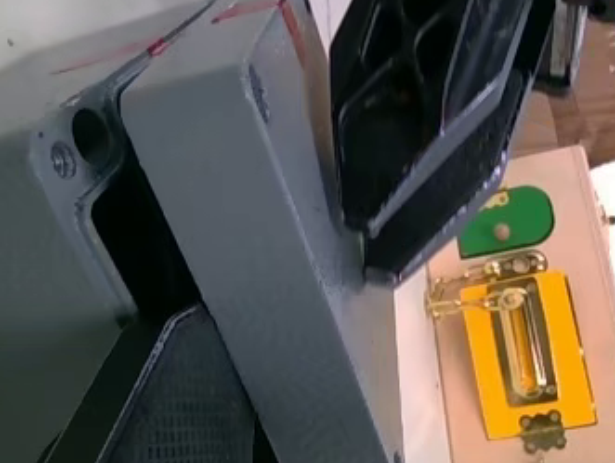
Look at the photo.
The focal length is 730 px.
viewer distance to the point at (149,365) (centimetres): 7.5
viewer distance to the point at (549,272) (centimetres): 44.9
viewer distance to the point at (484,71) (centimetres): 10.0
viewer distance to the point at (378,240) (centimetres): 11.3
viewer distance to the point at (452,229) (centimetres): 11.6
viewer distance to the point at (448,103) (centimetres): 9.6
